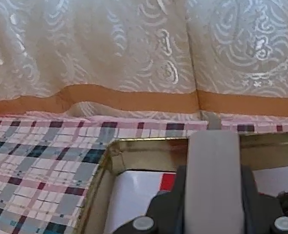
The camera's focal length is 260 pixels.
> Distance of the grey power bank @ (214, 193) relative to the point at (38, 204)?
I get 215 mm.
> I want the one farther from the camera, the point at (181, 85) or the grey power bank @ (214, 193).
The point at (181, 85) is the more distant one.
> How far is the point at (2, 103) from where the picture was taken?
405 mm, roughly.
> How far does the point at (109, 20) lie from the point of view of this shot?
291 mm or so.
